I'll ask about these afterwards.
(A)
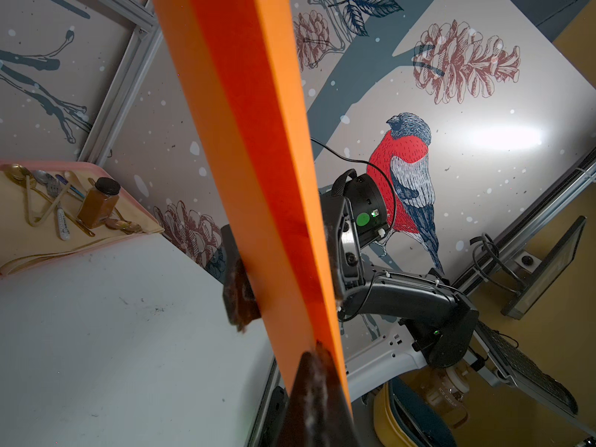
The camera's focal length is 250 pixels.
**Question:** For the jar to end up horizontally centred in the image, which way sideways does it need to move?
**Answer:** right

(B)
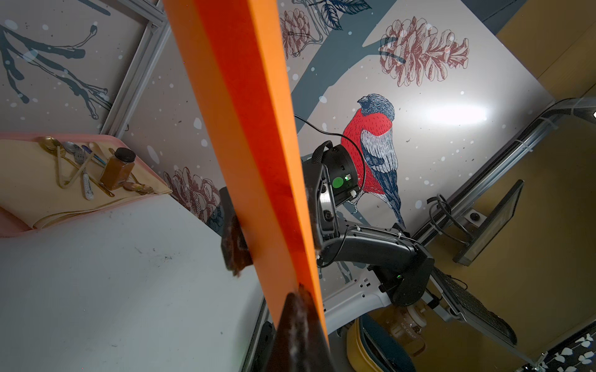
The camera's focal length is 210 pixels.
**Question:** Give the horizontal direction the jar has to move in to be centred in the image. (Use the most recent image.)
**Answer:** right

